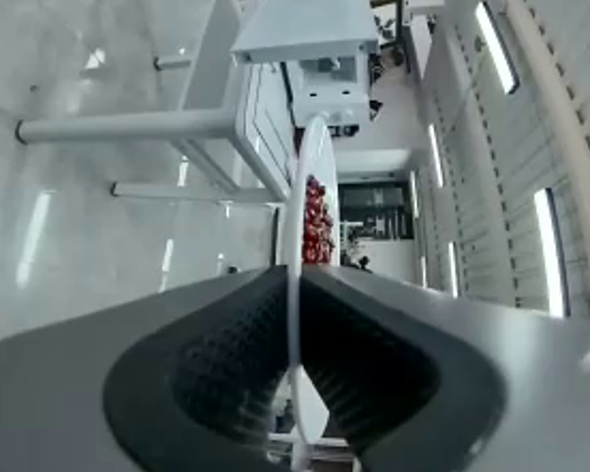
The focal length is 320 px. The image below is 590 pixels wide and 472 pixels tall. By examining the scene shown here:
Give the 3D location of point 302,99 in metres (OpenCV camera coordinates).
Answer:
(0.023, -0.404, 0.904)

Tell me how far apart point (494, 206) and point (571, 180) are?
6.304 feet

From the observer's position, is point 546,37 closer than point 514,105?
Yes

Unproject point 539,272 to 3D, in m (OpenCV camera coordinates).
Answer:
(2.498, 0.545, 3.047)

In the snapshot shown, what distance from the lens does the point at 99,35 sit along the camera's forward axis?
974mm

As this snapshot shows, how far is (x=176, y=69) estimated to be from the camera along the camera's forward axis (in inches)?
60.89

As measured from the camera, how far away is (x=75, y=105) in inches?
37.85

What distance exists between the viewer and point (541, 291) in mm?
3017

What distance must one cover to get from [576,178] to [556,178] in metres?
0.553

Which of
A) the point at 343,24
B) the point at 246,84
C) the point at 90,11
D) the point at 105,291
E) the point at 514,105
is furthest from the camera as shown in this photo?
the point at 514,105

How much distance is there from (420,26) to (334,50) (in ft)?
16.872

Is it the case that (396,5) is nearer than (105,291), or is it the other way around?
(396,5)

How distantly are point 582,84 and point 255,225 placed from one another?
10.211ft

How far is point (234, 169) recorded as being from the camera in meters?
1.069

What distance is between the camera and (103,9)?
0.950 m

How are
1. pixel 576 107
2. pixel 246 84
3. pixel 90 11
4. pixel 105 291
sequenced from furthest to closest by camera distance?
pixel 576 107 → pixel 105 291 → pixel 90 11 → pixel 246 84

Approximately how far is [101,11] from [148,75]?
1.343 feet

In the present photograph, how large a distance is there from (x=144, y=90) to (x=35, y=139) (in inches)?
27.16

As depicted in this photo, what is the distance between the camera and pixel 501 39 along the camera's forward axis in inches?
94.83

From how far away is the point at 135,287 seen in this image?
1.463 metres

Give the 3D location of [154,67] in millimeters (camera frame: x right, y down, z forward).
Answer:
(-715, -795, 1367)

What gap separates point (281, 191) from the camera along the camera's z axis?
0.914 meters

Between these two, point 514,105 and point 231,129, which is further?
point 514,105
